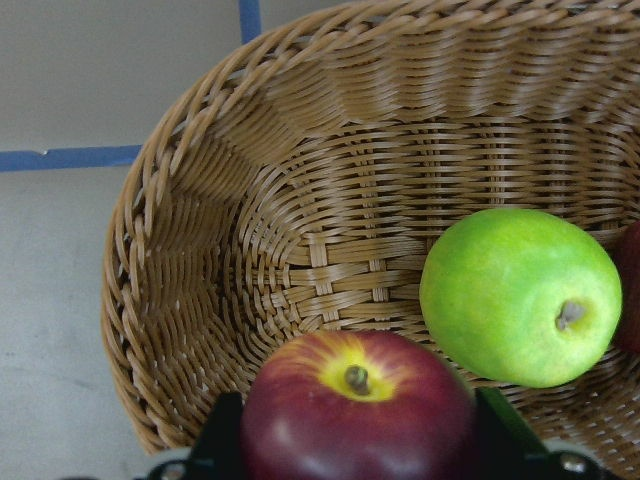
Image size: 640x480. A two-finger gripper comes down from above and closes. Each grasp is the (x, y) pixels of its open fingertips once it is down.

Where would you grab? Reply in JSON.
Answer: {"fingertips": [[449, 371], [569, 208]]}

